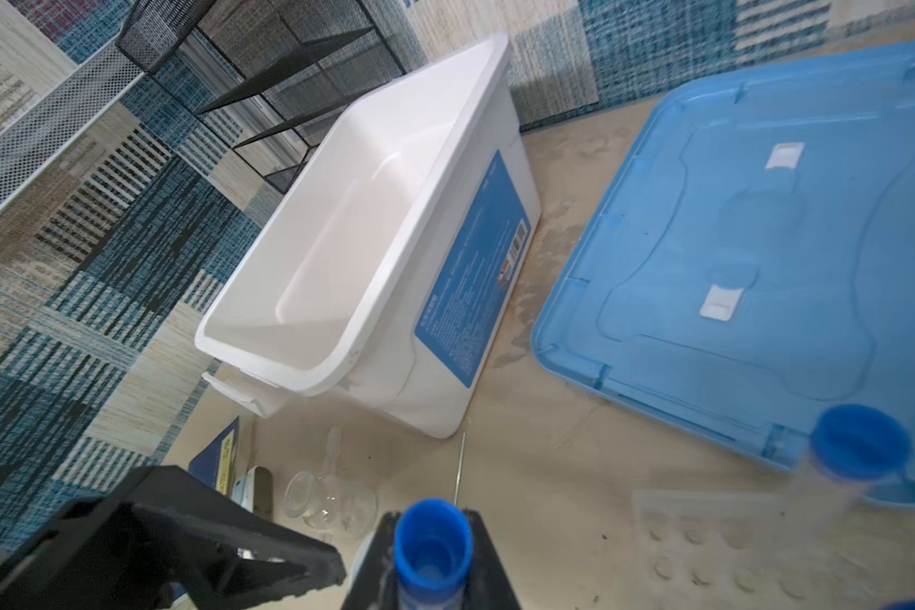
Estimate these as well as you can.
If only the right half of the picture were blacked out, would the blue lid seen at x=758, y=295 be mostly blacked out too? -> yes
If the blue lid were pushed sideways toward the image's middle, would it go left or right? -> left
